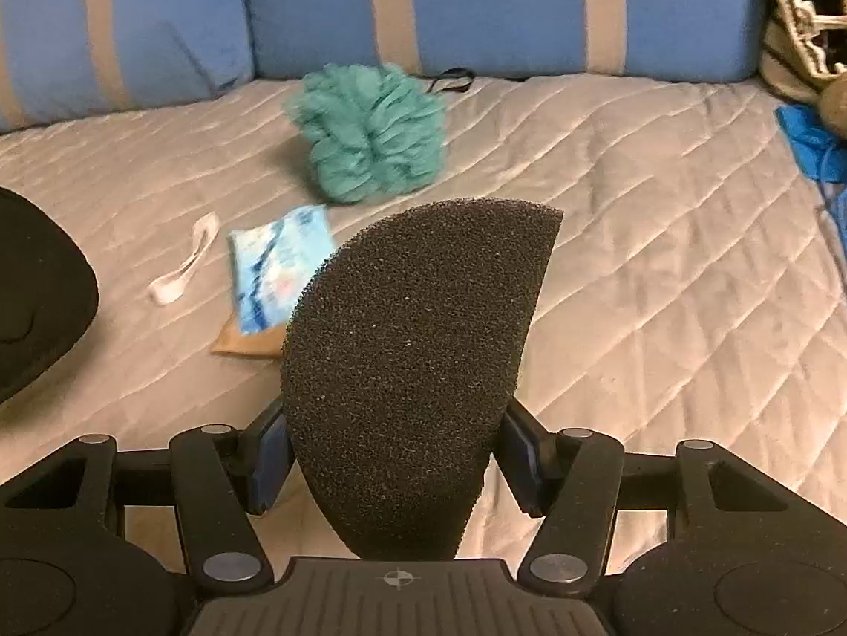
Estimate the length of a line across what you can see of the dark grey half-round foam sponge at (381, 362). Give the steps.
Actual size ≈ 5.5 cm
Edge pixels: (287, 336), (511, 398)
Size in the image = √((511 − 287)² + (398 − 336)²) = 232 px
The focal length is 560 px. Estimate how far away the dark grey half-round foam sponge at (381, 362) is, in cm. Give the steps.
Distance from the camera = focal length × actual size ÷ size in the image = 560 × 5.5 ÷ 232 = 13.3 cm
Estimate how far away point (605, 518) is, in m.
0.068
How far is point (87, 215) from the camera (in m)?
0.506
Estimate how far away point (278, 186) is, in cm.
49.8
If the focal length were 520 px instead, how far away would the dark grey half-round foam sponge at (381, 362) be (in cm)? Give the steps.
Distance from the camera = focal length × actual size ÷ size in the image = 520 × 5.5 ÷ 232 = 12.3 cm
